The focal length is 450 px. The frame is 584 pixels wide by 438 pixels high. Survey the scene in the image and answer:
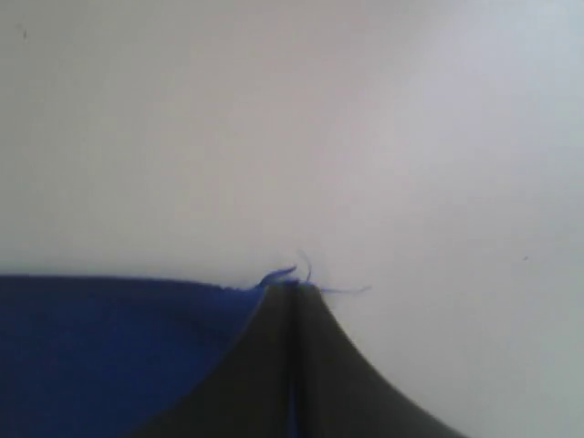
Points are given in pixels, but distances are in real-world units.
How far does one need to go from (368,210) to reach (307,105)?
7.4 centimetres

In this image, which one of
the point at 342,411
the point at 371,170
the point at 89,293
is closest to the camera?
the point at 342,411

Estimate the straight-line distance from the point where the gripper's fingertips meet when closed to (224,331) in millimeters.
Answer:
105

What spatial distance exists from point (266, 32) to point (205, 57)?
4.5 centimetres

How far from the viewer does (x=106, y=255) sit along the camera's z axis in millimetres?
221

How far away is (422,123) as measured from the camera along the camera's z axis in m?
0.282

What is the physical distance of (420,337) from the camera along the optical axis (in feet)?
0.758

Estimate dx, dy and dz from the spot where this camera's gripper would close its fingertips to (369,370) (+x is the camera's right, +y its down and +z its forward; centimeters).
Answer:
(1.4, -0.2, -4.1)

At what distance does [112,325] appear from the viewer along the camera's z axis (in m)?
0.210

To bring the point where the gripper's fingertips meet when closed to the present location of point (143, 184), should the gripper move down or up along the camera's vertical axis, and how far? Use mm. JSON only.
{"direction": "up", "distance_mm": 40}

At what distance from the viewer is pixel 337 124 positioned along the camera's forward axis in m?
0.271

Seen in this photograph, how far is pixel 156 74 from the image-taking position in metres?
0.264

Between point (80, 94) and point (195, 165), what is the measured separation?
7.5 cm

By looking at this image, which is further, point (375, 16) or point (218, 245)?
point (375, 16)

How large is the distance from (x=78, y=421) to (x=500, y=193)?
25.0cm

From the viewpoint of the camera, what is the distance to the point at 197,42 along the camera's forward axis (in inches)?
10.91

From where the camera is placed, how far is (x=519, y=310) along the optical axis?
246 mm

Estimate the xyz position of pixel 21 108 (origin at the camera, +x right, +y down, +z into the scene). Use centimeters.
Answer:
(-14.3, -4.9, 24.2)

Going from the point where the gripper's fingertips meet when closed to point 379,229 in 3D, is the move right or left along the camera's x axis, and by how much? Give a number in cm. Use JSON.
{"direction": "right", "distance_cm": 5.0}

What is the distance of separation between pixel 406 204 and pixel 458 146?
56 mm

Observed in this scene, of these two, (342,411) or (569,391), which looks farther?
(569,391)

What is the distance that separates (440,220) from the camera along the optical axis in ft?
0.847

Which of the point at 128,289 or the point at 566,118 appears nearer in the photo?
the point at 128,289

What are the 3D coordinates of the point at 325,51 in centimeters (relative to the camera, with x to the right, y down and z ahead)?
(2.2, -9.6, 29.1)

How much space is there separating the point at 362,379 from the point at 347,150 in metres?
0.201

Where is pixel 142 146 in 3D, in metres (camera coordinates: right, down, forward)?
(-0.080, -0.029, 0.245)

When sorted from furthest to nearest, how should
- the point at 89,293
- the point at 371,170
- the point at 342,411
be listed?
the point at 371,170
the point at 89,293
the point at 342,411
